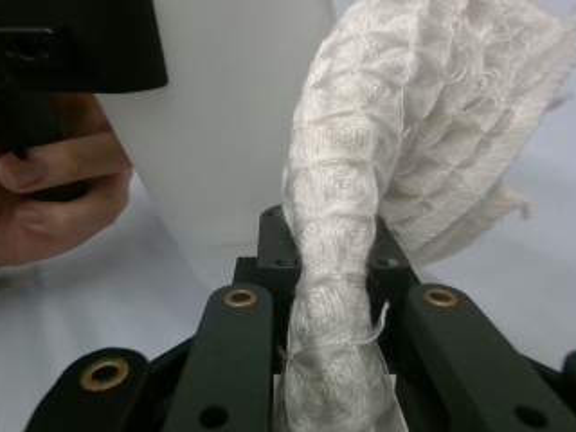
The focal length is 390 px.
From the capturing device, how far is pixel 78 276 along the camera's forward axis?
24.8 cm

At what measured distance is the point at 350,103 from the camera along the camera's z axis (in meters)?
0.08

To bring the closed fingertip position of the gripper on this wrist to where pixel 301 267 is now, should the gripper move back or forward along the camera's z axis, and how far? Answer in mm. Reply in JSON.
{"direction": "back", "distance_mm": 32}

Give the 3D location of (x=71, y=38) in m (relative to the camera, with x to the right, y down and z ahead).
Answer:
(-0.049, -0.040, 0.087)

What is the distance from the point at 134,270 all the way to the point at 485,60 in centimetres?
21.3

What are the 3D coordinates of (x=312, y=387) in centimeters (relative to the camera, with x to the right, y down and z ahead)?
(0.4, 3.0, 6.9)

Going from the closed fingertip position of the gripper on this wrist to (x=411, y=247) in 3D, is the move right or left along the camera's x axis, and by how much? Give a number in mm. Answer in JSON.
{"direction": "right", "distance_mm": 27}

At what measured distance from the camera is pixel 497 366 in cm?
5.4

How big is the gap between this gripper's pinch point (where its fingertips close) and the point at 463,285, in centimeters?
9.2

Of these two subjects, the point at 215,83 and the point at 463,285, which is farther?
the point at 463,285

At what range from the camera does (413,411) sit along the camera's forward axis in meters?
0.07

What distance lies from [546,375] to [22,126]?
0.18m

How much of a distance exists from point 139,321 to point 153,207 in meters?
0.10

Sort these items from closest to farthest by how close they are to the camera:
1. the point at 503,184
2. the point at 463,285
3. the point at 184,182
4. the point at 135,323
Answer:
the point at 503,184
the point at 184,182
the point at 463,285
the point at 135,323

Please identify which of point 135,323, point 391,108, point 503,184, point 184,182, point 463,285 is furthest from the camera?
point 135,323

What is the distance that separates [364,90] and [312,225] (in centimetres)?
3.1

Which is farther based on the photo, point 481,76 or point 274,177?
point 274,177

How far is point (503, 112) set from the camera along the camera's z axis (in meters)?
0.10

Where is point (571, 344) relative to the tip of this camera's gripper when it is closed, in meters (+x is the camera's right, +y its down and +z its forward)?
(0.094, 0.040, 0.029)

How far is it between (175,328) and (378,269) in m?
0.15

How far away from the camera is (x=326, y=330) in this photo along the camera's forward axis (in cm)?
7.1

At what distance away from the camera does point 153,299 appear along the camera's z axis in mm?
215

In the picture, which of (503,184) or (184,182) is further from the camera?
(184,182)

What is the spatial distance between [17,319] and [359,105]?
0.25 metres

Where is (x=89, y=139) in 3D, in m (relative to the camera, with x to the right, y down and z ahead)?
(-0.084, -0.032, 0.165)

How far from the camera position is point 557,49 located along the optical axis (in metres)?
0.09

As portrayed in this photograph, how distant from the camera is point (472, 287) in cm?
16.8
